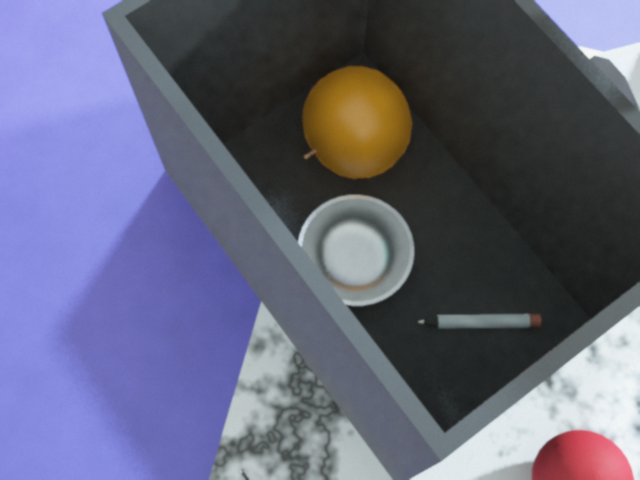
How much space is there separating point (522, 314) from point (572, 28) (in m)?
0.259

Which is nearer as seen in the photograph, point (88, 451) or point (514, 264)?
point (88, 451)

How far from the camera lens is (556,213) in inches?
23.48

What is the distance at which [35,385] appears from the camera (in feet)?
2.081

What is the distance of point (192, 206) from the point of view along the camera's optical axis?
0.673 m

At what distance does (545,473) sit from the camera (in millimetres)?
569

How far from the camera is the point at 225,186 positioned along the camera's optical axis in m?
0.470

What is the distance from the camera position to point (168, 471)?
2.019ft

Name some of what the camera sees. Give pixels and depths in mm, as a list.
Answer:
- bowl [359, 247]: 663 mm

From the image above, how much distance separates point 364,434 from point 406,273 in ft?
0.396

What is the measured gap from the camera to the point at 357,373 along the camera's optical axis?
0.464 metres

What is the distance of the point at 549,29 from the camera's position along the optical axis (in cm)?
48.0

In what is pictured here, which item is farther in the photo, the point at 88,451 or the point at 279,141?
the point at 279,141

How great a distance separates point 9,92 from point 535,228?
0.434m

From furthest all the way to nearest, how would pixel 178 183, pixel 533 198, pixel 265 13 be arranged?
pixel 178 183 → pixel 533 198 → pixel 265 13

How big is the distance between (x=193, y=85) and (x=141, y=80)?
0.089 metres

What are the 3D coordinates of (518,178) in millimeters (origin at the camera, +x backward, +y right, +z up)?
(-614, 140, 43)

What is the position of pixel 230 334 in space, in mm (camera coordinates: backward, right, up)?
(-648, -67, -70)
